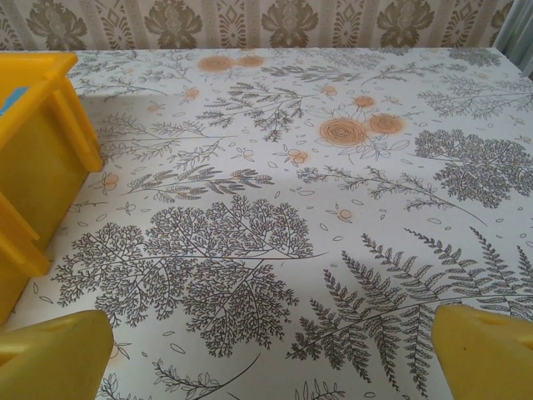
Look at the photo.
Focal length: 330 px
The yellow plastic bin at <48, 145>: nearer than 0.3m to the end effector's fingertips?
Yes.

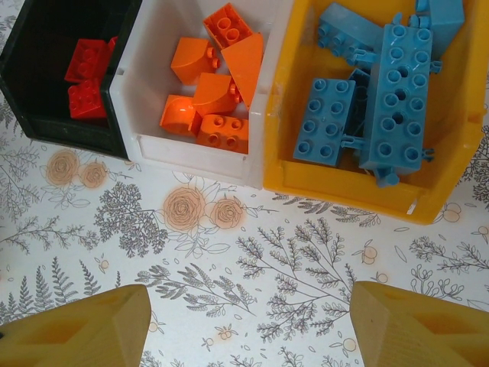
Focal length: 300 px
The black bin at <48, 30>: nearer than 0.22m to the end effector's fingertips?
No.

